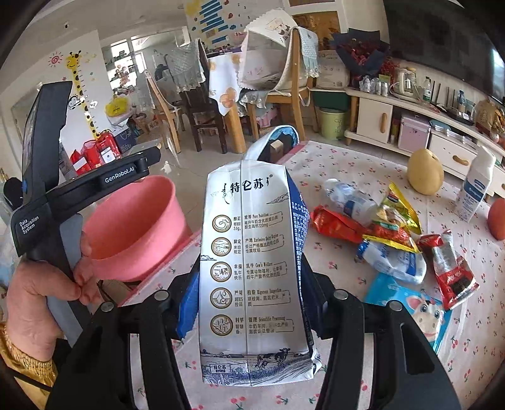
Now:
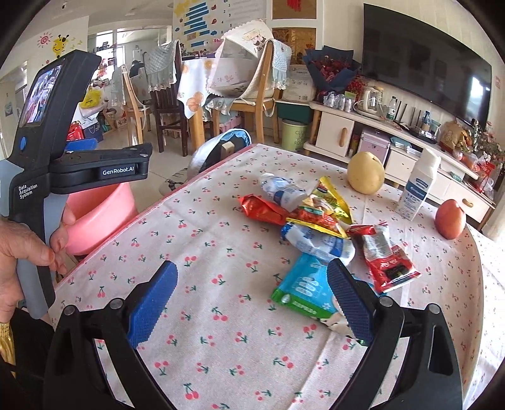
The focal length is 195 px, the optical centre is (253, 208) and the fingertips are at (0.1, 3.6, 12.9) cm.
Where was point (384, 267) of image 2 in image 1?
[450, 281]
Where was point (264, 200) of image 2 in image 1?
[335, 214]
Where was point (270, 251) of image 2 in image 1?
[346, 271]
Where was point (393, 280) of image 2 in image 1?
[458, 295]
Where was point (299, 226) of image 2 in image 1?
[375, 243]
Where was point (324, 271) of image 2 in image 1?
[403, 293]
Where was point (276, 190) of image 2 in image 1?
[345, 201]
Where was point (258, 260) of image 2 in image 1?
[334, 282]
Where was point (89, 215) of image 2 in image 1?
[142, 238]
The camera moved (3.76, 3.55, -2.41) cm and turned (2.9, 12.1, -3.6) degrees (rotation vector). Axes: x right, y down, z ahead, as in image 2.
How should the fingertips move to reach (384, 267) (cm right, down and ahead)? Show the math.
Same point in image 1: (450, 281)
Lens distortion: too large to triangulate
Depth by eye ≈ 19.2 cm
Right of the camera ≈ 16.0 cm
Down from the camera ≈ 7.2 cm
From the fingertips = (right, down, depth) - fingertips = (16.0, 7.2, 19.2) - (0.1, 3.6, 12.9) = (15.9, 3.6, 6.3) cm
Would closing now pinch that exact spot? no
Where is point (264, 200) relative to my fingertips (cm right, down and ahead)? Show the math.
Same point in image 1: (335, 214)
Lens distortion: small
With the camera's turn undone = (335, 214) rotated by (-2.9, -12.1, 3.6) degrees = (289, 227)
Shift in y = 227 - 200 = 27 px
Pixels from centre = 227 - 208 = 19 px
Depth = (focal length * move down - pixels from centre * move ahead) / shift = (195 * 3.55 - 19 * (-2.41)) / 27 = (692.25 - (-45.79)) / 27 = 738.04 / 27 = 27.3 cm
Right of the camera = (x - centre x) * depth / focal length = (264 - 253) * 27.3 / 195 = 1.5 cm
Down from the camera = (y - centre y) * depth / focal length = (200 - 208) * 27.3 / 195 = -1.1 cm
From the fingertips = (right, down, depth) - fingertips = (1.5, -1.1, 27.3) - (0.1, 3.6, 12.9) = (1.4, -4.7, 14.4) cm
Would closing now pinch that exact spot? no
